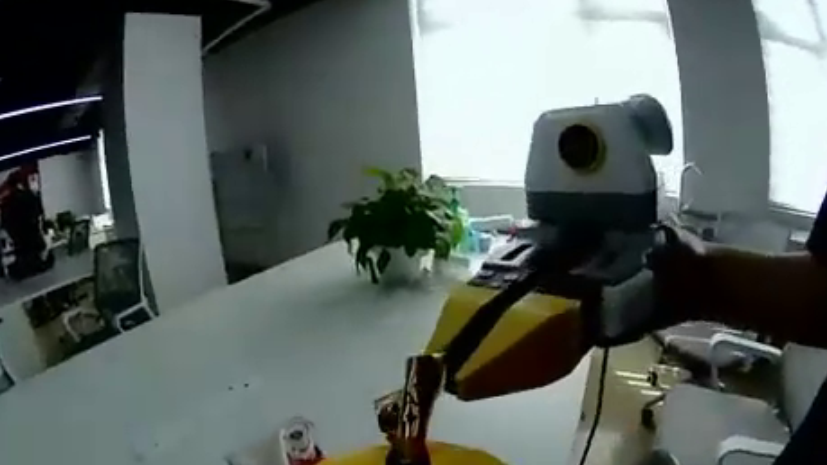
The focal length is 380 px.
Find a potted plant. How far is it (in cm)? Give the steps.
Position in the image: (411, 220)
Opposite edges: (365, 198), (444, 258)
Size in the image = √((444 − 365)² + (258 − 198)²) = 99 px
Actual size ≈ 30.3 cm
Depth = focal length × actual size ÷ size in the image = 380 × 30.3 ÷ 99 = 116.3 cm
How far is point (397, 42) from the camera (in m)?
2.43
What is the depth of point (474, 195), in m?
2.54
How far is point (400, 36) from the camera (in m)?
2.40
